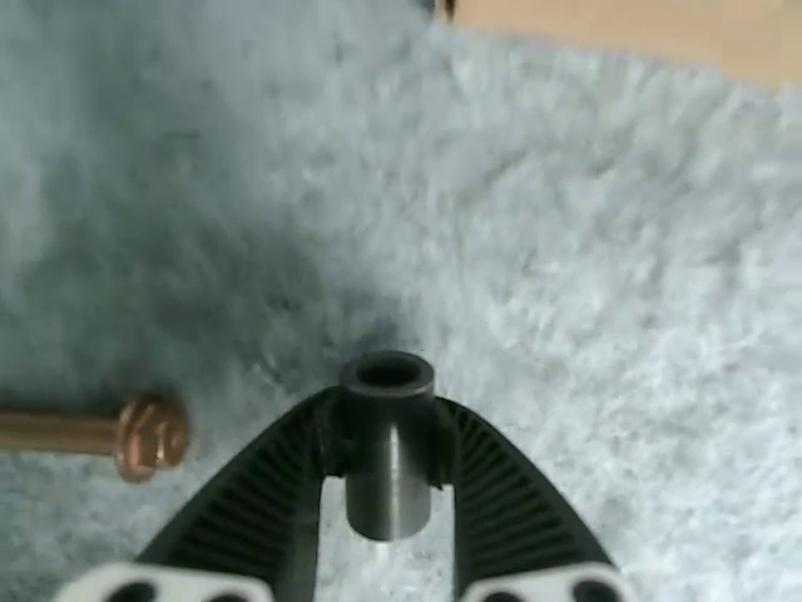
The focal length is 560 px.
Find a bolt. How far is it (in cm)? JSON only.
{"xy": [88, 433], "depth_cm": 13.0}
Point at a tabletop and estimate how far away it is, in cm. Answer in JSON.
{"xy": [602, 251], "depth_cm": 13.1}
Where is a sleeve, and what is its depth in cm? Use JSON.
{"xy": [390, 491], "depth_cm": 11.5}
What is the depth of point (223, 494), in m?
0.09
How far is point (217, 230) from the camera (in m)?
0.13
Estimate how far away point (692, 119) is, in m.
0.13
